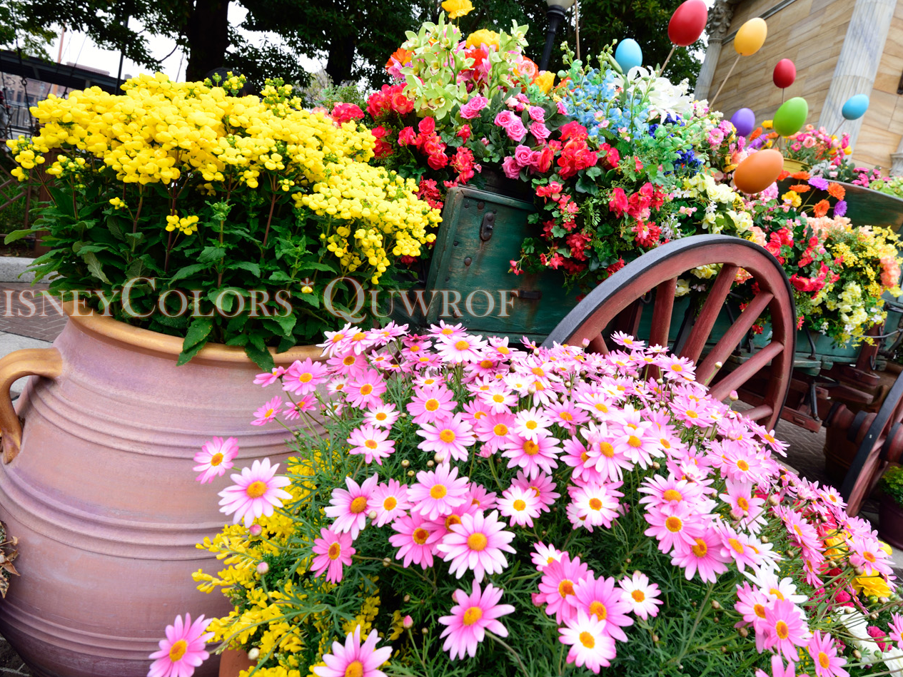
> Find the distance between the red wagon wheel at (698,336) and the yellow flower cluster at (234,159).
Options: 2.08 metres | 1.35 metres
1.35 metres
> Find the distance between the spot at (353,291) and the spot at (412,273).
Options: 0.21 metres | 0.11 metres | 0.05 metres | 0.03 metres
0.21 metres
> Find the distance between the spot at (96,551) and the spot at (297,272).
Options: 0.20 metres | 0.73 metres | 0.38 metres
0.73 metres
